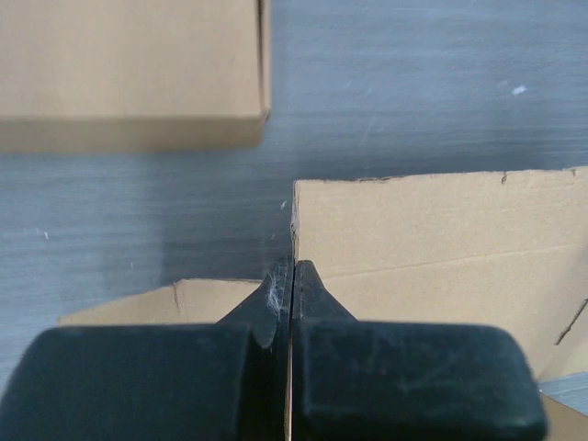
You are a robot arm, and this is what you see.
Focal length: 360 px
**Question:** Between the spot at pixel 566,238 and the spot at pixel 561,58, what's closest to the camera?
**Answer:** spot at pixel 566,238

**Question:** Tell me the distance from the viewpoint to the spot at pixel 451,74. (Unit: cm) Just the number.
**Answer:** 33.2

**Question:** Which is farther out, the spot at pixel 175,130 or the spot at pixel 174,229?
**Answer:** spot at pixel 174,229

